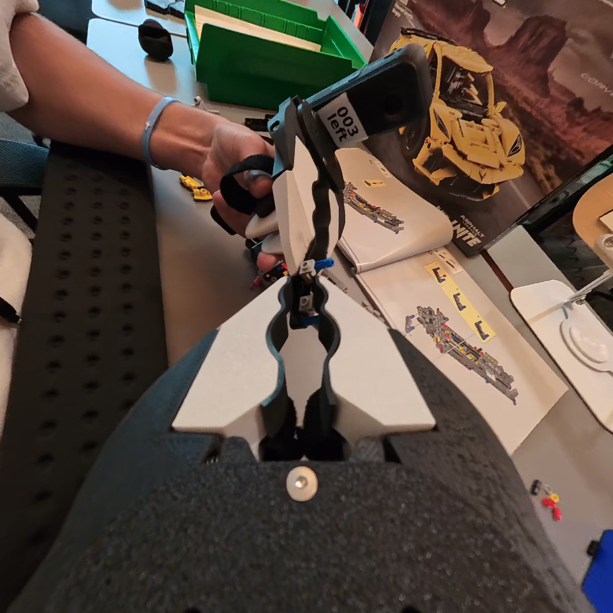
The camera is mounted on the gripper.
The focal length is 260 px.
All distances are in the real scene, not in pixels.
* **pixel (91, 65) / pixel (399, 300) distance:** 42 centimetres
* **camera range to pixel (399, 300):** 34 centimetres
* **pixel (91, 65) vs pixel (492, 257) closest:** pixel (91, 65)
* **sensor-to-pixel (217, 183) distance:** 24 centimetres
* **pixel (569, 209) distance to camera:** 125 centimetres
